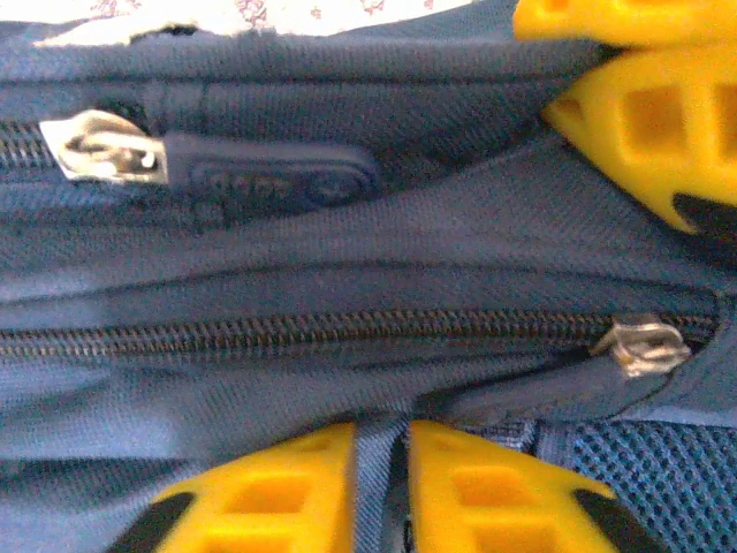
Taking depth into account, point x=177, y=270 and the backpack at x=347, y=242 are 2.8 cm apart.
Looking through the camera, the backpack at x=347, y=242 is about 7.7 cm away.
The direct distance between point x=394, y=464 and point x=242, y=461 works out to 3.1 cm.
